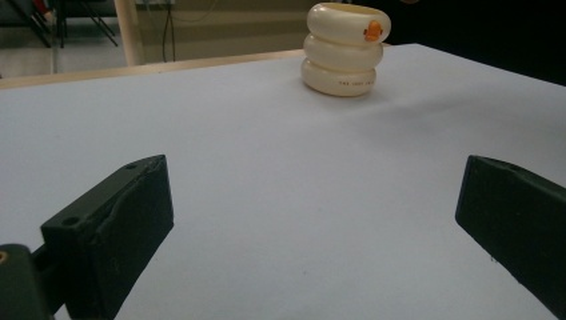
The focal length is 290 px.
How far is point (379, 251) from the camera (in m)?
0.183
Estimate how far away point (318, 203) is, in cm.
21.3
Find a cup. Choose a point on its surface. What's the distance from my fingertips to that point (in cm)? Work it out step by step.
Where the fingertips would meet: at (308, 165), depth ≈ 11.2 cm
Cup: at (349, 27), depth ≈ 32.7 cm
Ahead = object depth - fingertip depth = 32.7 - 11.2 = 21.5 cm
Right of the fingertips ≈ 6.5 cm
Down from the fingertips ≈ -15.3 cm
Total distance = √(ahead² + right² + down²) = √(21.5² + 6.5² + (-15.3)²) = 27.2 cm
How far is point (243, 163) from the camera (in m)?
0.245
